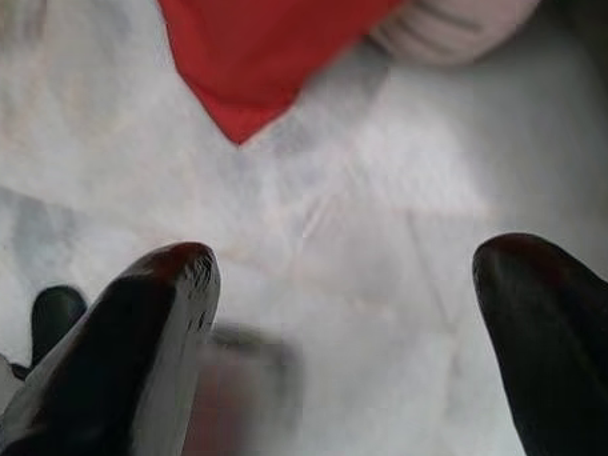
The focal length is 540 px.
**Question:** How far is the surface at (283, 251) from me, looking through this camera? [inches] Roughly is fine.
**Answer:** Looks like 25 inches.

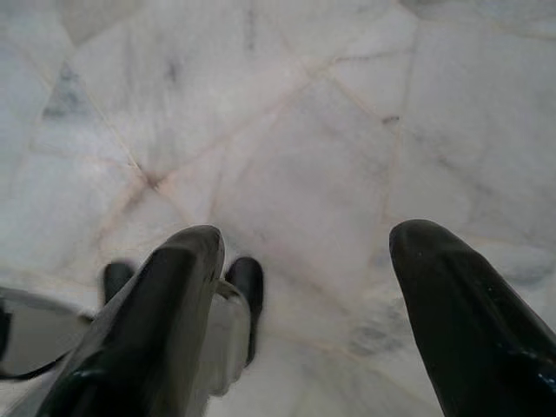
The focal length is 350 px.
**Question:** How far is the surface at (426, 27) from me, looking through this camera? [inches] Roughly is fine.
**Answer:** Looks like 26 inches.

